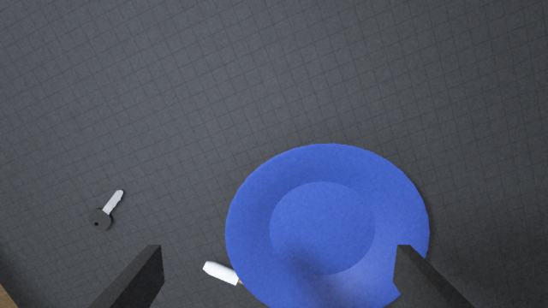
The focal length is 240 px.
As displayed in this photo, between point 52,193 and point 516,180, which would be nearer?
point 516,180

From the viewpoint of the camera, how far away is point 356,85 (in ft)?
0.598

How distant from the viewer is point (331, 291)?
21.6cm

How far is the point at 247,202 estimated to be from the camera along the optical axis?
0.194m

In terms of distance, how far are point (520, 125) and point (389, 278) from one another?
0.157 metres

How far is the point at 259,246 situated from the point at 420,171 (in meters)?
0.149

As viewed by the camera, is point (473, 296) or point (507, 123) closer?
point (507, 123)

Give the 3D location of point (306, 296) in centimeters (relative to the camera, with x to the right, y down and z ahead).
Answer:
(2.9, 12.9, 21.6)

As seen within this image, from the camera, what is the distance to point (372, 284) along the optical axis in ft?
0.682

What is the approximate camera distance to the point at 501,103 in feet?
0.585

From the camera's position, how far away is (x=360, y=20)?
171 millimetres

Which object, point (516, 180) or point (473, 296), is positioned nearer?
point (516, 180)

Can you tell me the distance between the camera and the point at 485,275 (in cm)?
21.3

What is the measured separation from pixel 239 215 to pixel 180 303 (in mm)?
131

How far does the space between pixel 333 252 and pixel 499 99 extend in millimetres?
176

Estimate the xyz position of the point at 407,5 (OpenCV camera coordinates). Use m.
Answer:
(0.093, -0.104, 0.167)

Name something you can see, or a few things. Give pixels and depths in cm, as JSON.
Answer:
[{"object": "plug", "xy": [222, 272], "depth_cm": 21.9}, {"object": "key", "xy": [104, 214], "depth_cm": 22.1}, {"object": "plate", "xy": [324, 228], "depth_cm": 20.8}]

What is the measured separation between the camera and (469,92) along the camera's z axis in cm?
17.8
